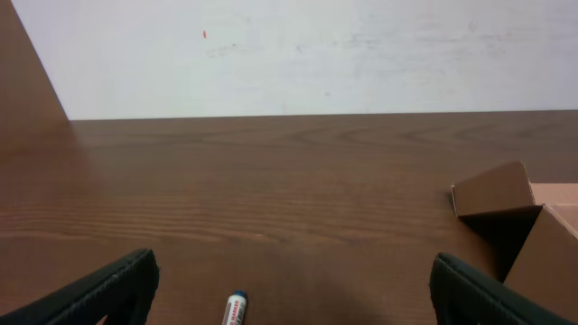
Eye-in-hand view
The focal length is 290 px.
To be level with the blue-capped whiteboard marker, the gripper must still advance 4 in.
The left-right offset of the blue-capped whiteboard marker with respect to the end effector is 2 in to the left.
